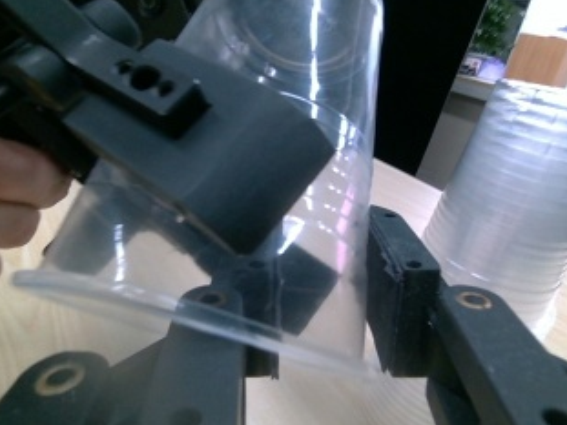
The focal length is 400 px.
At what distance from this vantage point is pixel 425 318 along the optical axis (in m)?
0.077

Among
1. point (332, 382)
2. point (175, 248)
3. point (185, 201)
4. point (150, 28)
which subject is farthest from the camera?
point (332, 382)

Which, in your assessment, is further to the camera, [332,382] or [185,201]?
[332,382]

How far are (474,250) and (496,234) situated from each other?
0.011 meters

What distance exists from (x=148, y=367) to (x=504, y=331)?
57 millimetres

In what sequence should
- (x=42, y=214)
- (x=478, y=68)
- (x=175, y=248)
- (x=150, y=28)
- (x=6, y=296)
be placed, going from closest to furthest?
(x=175, y=248)
(x=150, y=28)
(x=6, y=296)
(x=42, y=214)
(x=478, y=68)

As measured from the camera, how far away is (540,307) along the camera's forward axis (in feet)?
0.548

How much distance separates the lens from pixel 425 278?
0.075m

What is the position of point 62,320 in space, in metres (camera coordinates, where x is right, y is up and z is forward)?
(-0.140, -0.068, 0.250)

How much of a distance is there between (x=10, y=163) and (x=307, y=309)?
3.78 inches

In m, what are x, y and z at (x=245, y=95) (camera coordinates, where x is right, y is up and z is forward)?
(-0.006, 0.017, 0.059)

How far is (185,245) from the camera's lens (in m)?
0.078

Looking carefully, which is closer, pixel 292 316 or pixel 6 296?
pixel 292 316

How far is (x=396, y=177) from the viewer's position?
596 mm

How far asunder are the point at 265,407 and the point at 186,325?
18.0 centimetres

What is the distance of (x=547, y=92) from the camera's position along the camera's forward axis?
14.5cm

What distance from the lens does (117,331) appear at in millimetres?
248

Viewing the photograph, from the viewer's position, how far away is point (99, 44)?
0.064 meters

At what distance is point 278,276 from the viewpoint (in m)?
0.082

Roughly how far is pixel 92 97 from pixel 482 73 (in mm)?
2097

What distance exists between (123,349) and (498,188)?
0.219 metres

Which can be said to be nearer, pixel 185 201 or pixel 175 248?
pixel 185 201

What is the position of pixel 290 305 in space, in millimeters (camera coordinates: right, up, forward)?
(1, -19, 82)
